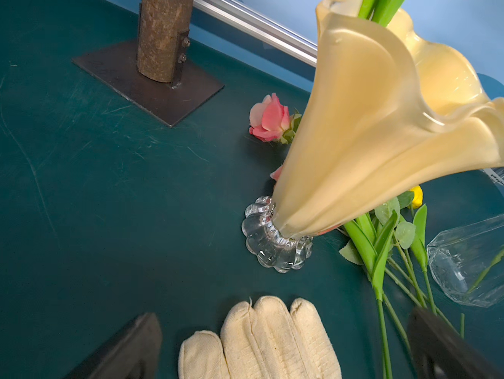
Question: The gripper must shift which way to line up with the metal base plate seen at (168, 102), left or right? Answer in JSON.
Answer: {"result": "left"}

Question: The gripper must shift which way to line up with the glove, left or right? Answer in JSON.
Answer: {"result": "left"}

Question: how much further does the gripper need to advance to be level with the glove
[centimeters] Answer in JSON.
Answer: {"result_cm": 7.0}

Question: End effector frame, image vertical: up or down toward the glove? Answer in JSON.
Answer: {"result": "down"}

